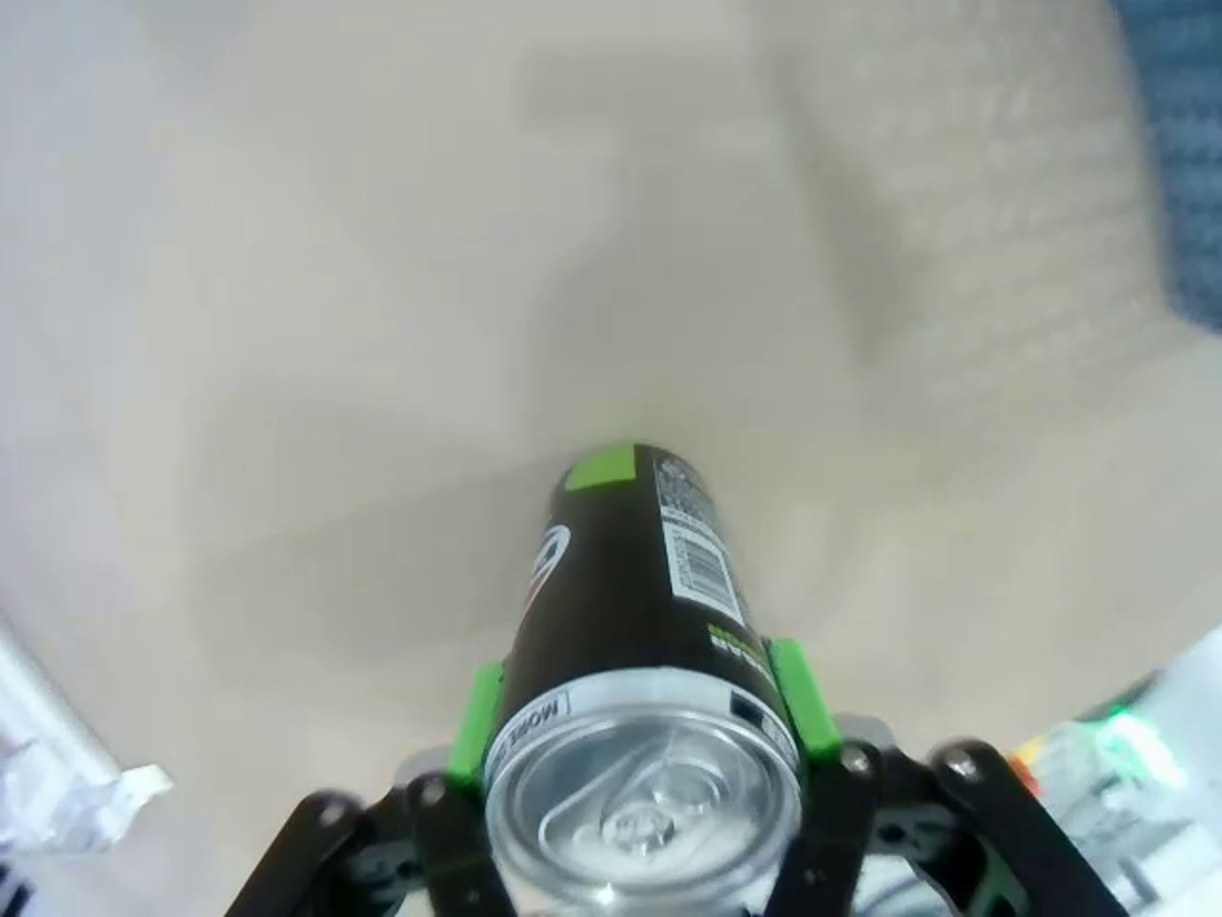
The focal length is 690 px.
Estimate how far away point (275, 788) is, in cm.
28.5
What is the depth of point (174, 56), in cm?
16.3
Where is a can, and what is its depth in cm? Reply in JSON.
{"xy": [642, 759], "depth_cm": 10.4}
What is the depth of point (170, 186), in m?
0.180
